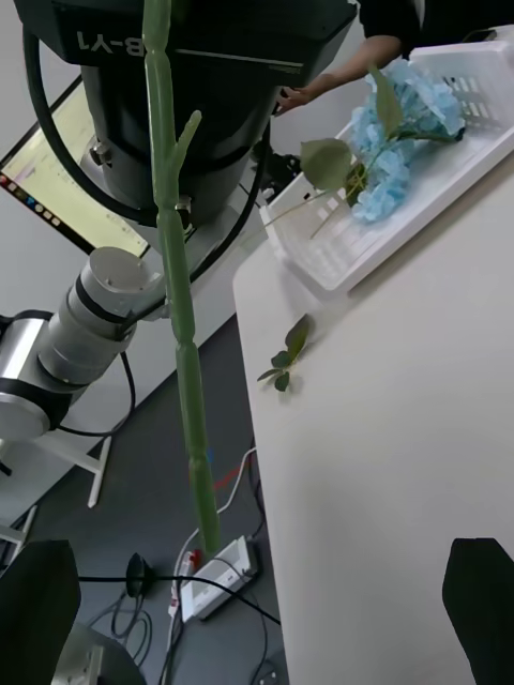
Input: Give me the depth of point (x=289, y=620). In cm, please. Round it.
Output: 40 cm
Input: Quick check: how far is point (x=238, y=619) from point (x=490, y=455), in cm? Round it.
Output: 137 cm
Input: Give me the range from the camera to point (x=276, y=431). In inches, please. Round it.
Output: 23 in
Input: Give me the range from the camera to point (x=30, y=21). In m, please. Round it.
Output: 0.13 m
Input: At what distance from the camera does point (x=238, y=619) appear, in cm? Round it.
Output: 141 cm
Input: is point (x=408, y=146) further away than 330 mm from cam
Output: Yep
